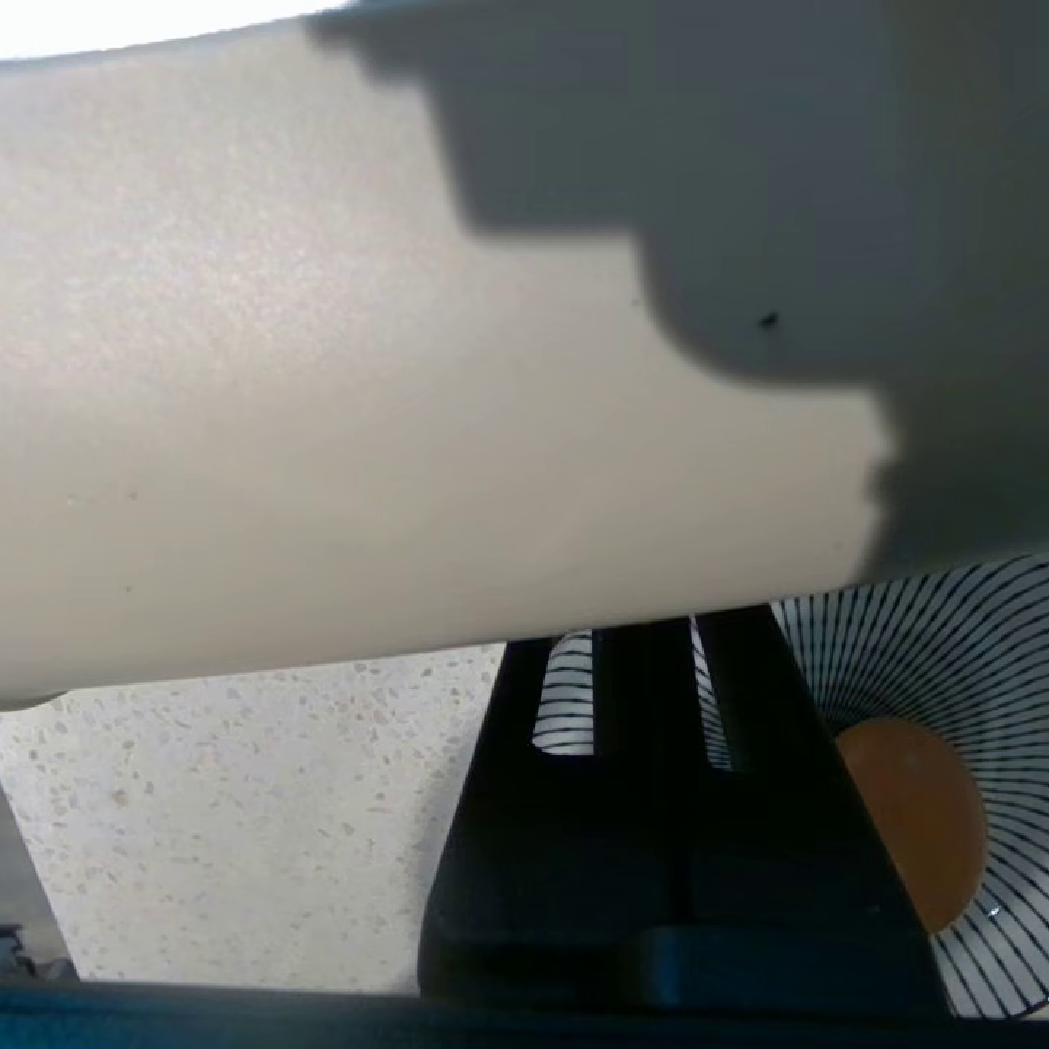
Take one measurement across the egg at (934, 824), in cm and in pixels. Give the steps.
Physical span ≈ 5.0 cm
Edge pixels: (883, 718), (971, 899)
Apparent span = √((971 − 883)² + (899 − 718)²) = 201 px
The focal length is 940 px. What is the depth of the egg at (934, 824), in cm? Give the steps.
Distance from the camera = focal length × physical span ÷ apparent span = 940 × 5.0 ÷ 201 = 23.4 cm
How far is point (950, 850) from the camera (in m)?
0.230
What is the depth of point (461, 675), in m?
0.252
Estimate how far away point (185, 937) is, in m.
0.291
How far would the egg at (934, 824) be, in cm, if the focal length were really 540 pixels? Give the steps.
Distance from the camera = focal length × physical span ÷ apparent span = 540 × 5.0 ÷ 201 = 13.4 cm
